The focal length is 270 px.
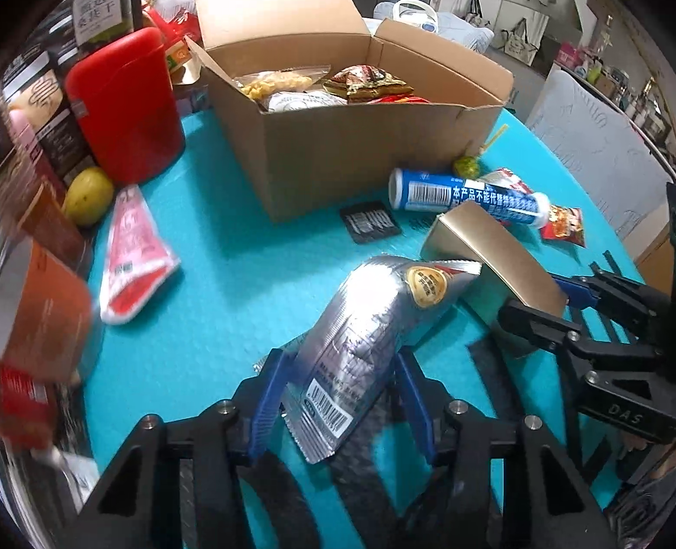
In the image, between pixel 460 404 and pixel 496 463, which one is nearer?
pixel 460 404

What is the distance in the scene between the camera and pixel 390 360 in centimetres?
10.6

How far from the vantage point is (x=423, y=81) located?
0.253m

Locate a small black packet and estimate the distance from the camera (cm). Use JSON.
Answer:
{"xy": [370, 221], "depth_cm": 19.2}

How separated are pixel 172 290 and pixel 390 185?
0.555 feet

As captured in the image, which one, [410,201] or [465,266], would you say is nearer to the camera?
[465,266]

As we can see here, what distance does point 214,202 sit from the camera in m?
0.192

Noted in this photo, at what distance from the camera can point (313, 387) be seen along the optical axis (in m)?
0.099

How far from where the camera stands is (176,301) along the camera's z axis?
147 mm

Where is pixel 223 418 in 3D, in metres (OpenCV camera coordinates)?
(-0.035, 0.044, 0.067)

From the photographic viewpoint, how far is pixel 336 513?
0.094 m

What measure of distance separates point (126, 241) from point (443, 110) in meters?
0.250

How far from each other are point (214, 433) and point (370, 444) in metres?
0.087

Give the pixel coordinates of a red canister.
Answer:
[123, 106]

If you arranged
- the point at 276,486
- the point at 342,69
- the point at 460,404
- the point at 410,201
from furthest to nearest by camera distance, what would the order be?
1. the point at 342,69
2. the point at 410,201
3. the point at 276,486
4. the point at 460,404

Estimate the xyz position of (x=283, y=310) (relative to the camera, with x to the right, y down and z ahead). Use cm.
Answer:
(-3.1, 2.1, 15.1)

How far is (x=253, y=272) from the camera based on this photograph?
162 mm

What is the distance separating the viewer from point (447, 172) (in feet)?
0.777

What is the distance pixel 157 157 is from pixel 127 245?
10.7 centimetres
